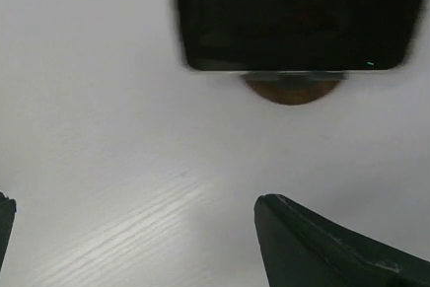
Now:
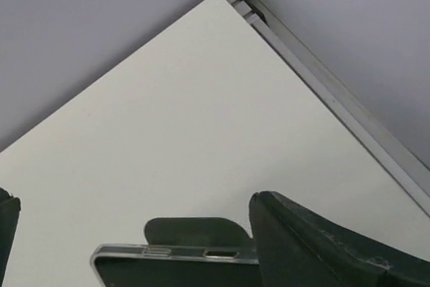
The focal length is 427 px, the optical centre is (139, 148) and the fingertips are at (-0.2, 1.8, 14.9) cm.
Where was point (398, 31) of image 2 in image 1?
out of view
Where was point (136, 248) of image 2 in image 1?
out of view
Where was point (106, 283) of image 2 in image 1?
[182, 18]
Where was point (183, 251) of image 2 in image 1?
out of view
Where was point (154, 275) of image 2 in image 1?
[245, 0]
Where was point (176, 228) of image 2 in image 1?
out of view
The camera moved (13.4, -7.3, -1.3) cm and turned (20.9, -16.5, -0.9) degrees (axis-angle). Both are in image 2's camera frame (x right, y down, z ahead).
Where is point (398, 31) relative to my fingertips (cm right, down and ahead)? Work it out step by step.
Same point in image 1: out of view, so can't triangulate
Depth by eye ≈ 27.2 cm
Right of the camera ≈ 16.7 cm
Down from the camera ≈ -7.6 cm
From the fingertips = (right, down, depth) - fingertips = (16.7, -7.6, 27.2) - (-0.2, 1.8, 14.9) = (16.9, -9.4, 12.3) cm
Would the fingertips close on that exact spot? no
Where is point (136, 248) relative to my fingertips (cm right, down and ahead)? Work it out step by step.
Same point in image 1: out of view, so can't triangulate
Depth by eye ≈ 26.7 cm
Right of the camera = (x - centre x) · depth / focal length = (136 - 139) · 26.7 / 427 = -0.2 cm
Down from the camera = (y - centre y) · depth / focal length = (248 - 148) · 26.7 / 427 = 6.3 cm
From the fingertips = (right, down, depth) - fingertips = (-0.2, 6.3, 26.7) - (-0.2, 1.8, 14.9) = (0.0, 4.5, 11.8) cm
Would the fingertips close on that exact spot? no
